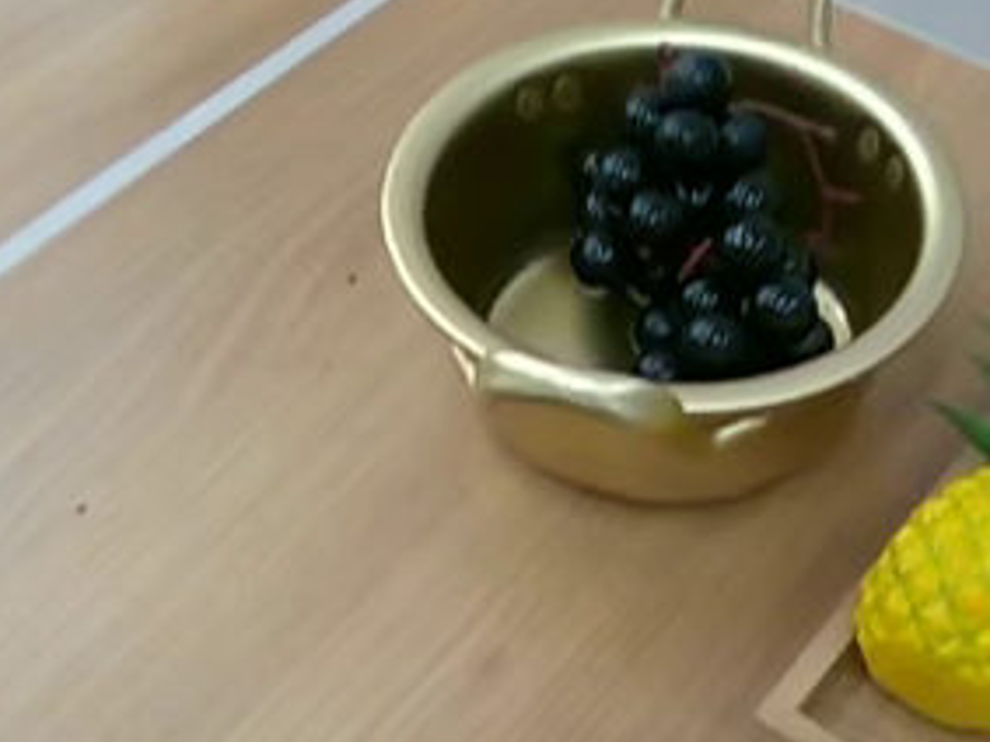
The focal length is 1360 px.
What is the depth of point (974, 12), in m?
0.527
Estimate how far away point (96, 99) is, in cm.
52.1
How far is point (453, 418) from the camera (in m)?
0.432
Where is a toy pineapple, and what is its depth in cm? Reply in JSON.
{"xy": [981, 617], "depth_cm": 31.8}
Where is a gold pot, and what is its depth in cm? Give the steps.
Location: (481, 197)
Edge pixels: (560, 33), (817, 454)
Span in the image = √((817 - 560)² + (454 - 33)²) = 493 px
Real span ≈ 15.8 cm
Distance = focal length · real span / span in the image = 1360 · 15.8 / 493 = 43.6 cm
